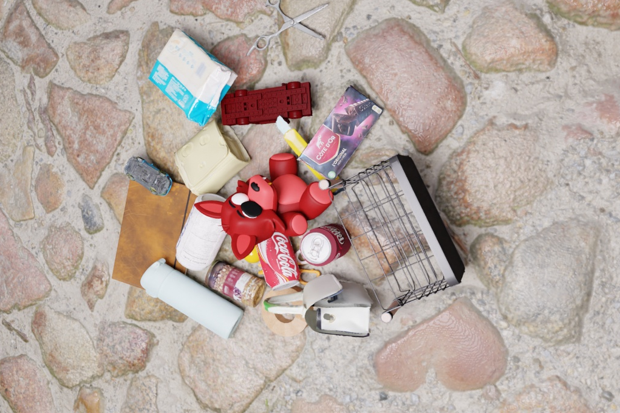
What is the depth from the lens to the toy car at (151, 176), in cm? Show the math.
Opposite edges: (127, 162), (169, 190)
Physical size across the view ≈ 10.1 cm
Apparent size = √((169 - 127)² + (190 - 162)²) = 50 px
Focal length ≈ 560 px
Distance = focal length × physical size / apparent size = 560 × 10.1 / 50 = 113.1 cm
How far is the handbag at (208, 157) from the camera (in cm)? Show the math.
Opposite edges: (184, 183), (236, 135)
Physical size across the view ≈ 13.3 cm
Apparent size = √((236 - 184)² + (183 - 135)²) = 71 px
Distance = focal length × physical size / apparent size = 560 × 13.3 / 71 = 104.9 cm
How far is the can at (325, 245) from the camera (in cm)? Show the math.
Opposite edges: (300, 255), (347, 232)
Physical size across the view ≈ 8.8 cm
Apparent size = √((347 - 300)² + (255 - 232)²) = 52 px
Distance = focal length × physical size / apparent size = 560 × 8.8 / 52 = 94.8 cm
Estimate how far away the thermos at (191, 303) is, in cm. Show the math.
Opposite edges: (145, 270), (236, 328)
Physical size across the view ≈ 20.9 cm
Apparent size = √((236 - 145)² + (328 - 270)²) = 108 px
Distance = focal length × physical size / apparent size = 560 × 20.9 / 108 = 108.4 cm
